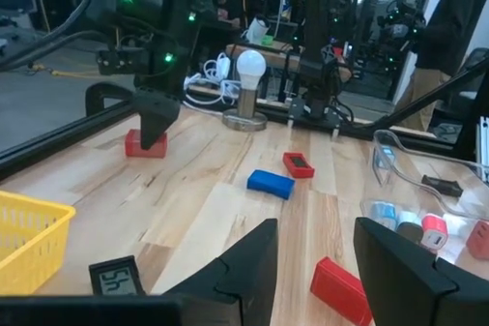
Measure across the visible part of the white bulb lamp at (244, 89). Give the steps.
Physical span ≈ 15.4 cm
Endpoints: (244, 52), (244, 130)
Span in pixels = 130 - 52 = 78 px
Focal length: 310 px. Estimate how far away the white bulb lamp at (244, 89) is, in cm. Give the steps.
Distance from the camera = focal length · physical span / span in pixels = 310 · 15.4 / 78 = 61.2 cm
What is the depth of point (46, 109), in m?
2.82
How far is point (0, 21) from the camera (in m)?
4.18
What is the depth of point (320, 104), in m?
0.73
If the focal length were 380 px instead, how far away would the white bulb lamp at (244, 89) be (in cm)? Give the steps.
Distance from the camera = focal length · physical span / span in pixels = 380 · 15.4 / 78 = 75.0 cm
